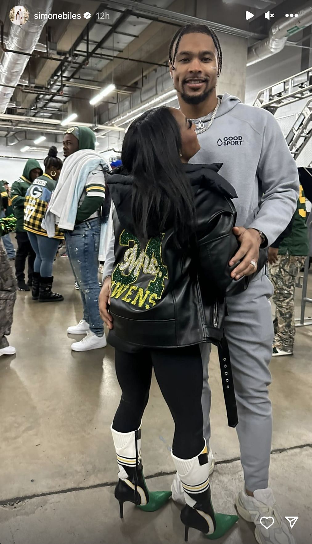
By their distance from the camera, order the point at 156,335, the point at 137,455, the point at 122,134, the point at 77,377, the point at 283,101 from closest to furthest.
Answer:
the point at 156,335 → the point at 137,455 → the point at 77,377 → the point at 283,101 → the point at 122,134

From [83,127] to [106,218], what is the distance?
67 centimetres

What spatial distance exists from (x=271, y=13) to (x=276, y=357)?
2.21 meters

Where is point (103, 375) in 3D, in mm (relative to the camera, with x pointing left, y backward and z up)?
(336, -2213, -653)

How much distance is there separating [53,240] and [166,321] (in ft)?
9.72

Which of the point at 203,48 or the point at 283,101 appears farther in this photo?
the point at 283,101

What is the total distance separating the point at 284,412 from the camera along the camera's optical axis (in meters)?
1.83

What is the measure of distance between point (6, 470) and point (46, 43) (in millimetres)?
4713

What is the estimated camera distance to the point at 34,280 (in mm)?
3939

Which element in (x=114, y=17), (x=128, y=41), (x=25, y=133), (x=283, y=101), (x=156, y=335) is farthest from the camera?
(x=25, y=133)

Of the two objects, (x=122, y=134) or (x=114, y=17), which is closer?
(x=114, y=17)

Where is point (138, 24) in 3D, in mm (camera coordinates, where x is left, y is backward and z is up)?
(192, -3742, 2647)

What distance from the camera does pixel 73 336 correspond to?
2.90m

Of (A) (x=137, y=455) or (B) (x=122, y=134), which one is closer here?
(A) (x=137, y=455)

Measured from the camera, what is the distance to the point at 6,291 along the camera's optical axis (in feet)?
7.72

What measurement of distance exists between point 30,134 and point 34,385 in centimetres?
1680

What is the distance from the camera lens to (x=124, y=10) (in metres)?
2.41

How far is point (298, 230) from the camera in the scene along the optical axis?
2.53 meters

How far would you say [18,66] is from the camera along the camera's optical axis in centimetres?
662

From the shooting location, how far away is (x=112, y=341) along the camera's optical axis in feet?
3.16

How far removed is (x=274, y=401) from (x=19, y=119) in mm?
12589

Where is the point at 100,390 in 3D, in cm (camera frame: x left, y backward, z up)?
(32, -202, -69)

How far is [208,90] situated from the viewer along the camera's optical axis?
1.00m
